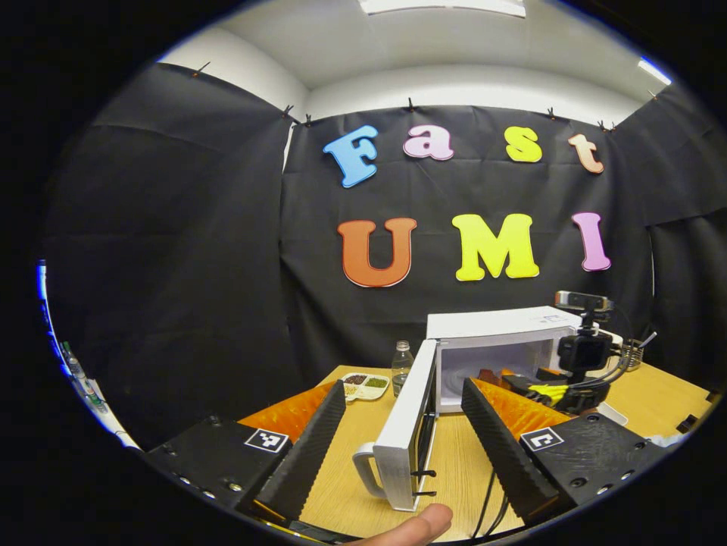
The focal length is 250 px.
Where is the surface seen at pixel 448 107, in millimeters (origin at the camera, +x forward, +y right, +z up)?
(837, 352, 897)

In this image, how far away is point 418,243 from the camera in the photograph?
868 mm

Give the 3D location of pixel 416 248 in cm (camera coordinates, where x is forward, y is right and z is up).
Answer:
(86.8, 19.1, 10.3)

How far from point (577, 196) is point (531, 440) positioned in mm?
1116

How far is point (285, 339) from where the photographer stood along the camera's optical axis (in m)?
0.887

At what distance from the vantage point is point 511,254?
2.533 feet

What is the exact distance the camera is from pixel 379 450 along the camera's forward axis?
0.466ft

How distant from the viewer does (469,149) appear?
82.7 centimetres

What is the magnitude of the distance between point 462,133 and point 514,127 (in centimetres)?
26.4

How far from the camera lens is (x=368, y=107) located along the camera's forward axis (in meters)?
0.975

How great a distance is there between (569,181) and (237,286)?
1378 millimetres

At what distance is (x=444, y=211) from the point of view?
2.813 ft

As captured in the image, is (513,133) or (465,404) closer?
(465,404)

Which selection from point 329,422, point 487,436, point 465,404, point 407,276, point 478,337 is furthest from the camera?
point 407,276

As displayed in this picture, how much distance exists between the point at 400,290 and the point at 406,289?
0.020 m

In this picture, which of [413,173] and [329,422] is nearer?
[329,422]

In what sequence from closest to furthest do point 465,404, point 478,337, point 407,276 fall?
1. point 465,404
2. point 478,337
3. point 407,276

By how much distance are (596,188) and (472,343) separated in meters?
1.012

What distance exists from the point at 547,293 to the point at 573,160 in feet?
2.345

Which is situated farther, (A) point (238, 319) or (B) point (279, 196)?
(B) point (279, 196)

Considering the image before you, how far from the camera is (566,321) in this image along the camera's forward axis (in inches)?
14.83

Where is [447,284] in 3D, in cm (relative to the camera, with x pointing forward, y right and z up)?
(82.8, 30.1, -4.8)

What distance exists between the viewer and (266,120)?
821mm
